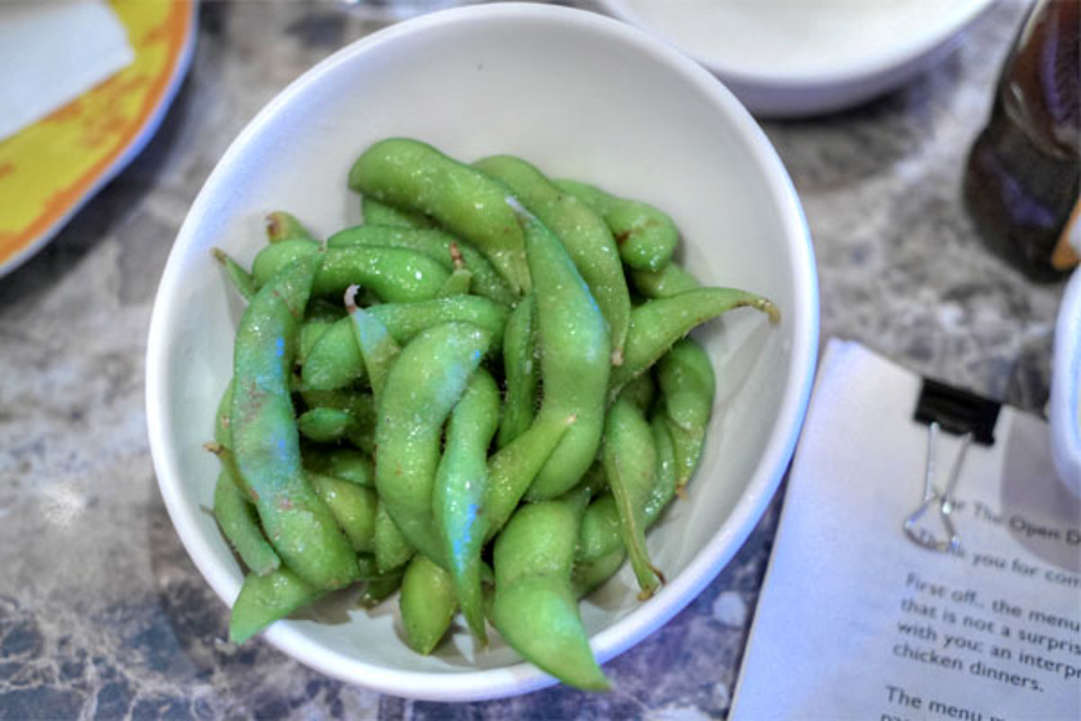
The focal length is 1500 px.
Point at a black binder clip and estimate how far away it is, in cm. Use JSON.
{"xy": [970, 431], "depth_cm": 32.8}
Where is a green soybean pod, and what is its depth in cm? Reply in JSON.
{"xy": [280, 433], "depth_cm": 27.5}
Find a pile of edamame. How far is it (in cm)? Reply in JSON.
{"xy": [462, 404], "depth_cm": 27.5}
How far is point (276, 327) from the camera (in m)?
0.28
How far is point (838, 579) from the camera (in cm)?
31.2
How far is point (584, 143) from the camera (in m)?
0.33
